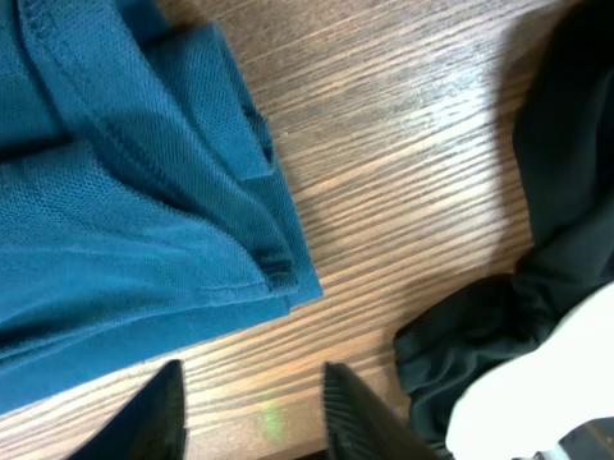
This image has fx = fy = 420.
Locate a black garment and estimate the distance from the camera (cm). <574, 230>, 18 centimeters
Could you estimate how far the surface at <490, 245> is from the camera (cm)? Roughly is fine. Digits only. 21
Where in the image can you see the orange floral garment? no orange floral garment visible
Could you estimate how far the surface at <353, 275> is from the camera (cm)? Roughly is fine. Digits only. 21
